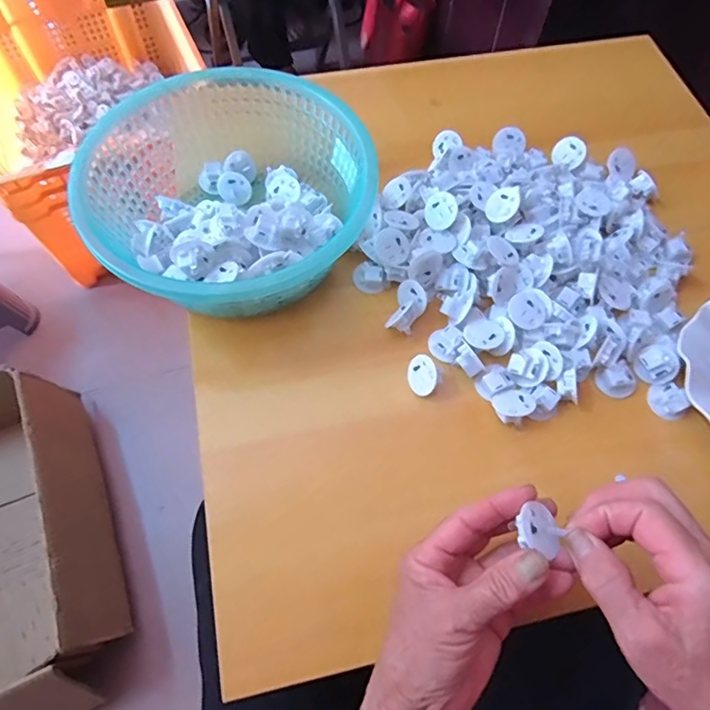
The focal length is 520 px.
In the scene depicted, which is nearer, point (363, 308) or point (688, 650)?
point (688, 650)

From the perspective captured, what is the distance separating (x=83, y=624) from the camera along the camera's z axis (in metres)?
0.682

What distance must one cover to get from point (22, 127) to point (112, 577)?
89.9 centimetres

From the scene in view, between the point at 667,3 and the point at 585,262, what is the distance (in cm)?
100.6

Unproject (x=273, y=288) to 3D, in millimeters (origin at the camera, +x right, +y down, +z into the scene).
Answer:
(-64, -52, 409)

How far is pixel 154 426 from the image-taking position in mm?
1039

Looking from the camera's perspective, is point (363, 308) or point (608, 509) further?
point (363, 308)

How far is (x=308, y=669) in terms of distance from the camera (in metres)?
0.345

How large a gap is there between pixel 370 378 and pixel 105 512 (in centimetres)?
62.0

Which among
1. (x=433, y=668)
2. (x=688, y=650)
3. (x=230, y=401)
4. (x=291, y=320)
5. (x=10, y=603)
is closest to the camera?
(x=688, y=650)

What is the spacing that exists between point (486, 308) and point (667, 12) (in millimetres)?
1074

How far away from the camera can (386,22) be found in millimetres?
1249

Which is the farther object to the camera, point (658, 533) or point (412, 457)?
point (412, 457)

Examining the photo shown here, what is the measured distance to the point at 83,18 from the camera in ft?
3.709

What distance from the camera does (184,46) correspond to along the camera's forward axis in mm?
984

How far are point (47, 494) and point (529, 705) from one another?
26.12 inches

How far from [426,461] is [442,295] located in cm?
14.7

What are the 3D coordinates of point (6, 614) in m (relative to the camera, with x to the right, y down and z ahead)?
(-0.530, 0.393, 0.789)

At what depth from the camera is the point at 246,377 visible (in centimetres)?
43.6

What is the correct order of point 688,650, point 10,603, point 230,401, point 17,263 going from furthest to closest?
point 17,263 > point 10,603 > point 230,401 > point 688,650

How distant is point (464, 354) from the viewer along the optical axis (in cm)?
42.3

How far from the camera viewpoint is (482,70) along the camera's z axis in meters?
0.612

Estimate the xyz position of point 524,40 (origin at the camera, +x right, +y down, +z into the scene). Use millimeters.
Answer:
(264, -491, 812)
